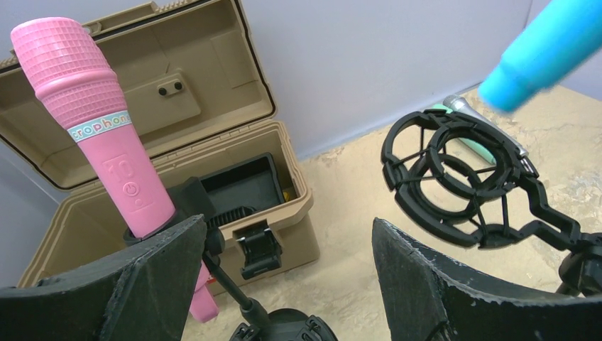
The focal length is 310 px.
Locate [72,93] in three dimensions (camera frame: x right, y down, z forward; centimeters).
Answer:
(-13.9, -4.7, 17.9)

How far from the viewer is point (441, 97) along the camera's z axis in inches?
32.67

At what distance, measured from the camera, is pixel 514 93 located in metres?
0.157

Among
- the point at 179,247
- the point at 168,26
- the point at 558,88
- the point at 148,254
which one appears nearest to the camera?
the point at 148,254

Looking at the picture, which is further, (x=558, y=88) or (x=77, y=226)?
(x=558, y=88)

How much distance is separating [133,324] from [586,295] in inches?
8.42

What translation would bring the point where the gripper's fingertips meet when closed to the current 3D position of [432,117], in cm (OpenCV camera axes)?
(9.4, -6.2, 5.8)

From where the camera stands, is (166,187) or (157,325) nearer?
(157,325)

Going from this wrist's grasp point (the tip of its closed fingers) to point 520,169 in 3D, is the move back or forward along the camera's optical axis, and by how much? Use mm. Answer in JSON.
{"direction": "forward", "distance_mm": 30}

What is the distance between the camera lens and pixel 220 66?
53.8cm

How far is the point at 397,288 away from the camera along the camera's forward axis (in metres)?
0.107

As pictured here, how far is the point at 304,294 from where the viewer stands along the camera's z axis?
0.508 metres

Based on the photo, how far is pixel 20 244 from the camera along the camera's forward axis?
534 millimetres

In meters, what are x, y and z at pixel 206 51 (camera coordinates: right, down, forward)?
(-0.168, -0.207, 0.516)

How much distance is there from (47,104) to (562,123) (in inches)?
33.04

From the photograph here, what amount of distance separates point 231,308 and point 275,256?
0.205 meters

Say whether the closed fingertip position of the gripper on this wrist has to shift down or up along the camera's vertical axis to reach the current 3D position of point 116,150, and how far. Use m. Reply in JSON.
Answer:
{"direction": "up", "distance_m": 0.039}

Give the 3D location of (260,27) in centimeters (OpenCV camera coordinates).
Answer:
(-8.5, -27.1, 56.4)

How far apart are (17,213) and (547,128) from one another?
1060mm

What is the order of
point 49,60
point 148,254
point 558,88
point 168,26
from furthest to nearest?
point 558,88, point 168,26, point 49,60, point 148,254

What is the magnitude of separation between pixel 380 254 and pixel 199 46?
49.7 centimetres

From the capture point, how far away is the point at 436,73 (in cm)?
77.4

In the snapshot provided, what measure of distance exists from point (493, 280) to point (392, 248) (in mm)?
40

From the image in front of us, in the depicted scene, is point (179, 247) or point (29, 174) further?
point (29, 174)

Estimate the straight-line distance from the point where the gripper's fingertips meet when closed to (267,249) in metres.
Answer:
0.285

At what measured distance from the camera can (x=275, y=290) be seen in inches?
20.70

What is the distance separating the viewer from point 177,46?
497 millimetres
